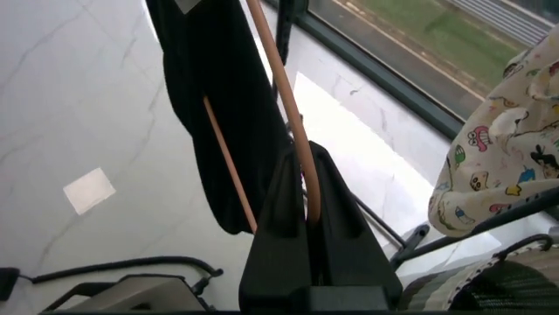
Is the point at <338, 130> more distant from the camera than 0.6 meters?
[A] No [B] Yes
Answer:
[B]
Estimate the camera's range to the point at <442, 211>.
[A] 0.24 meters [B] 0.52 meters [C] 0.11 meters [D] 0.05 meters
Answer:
[B]
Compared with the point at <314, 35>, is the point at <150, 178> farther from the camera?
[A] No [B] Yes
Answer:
[A]
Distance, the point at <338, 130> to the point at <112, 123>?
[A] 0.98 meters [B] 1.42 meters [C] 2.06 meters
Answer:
[A]
